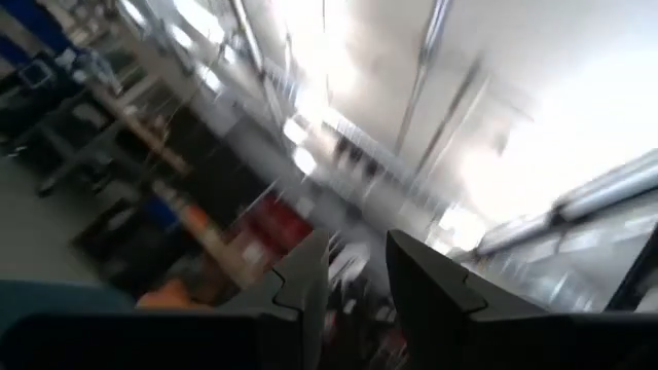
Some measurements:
Q1. Tell me the depth offset from the point at (605, 102) to the point at (550, 255). Give it in meters.
A1. 0.85 meters.

Q2. How far does the camera sit from the point at (555, 272)? Give it in meters.
A2. 2.37 meters.

Q3. What distance separates the point at (436, 158) from the camera? Give it in meters.
A3. 2.52 meters.

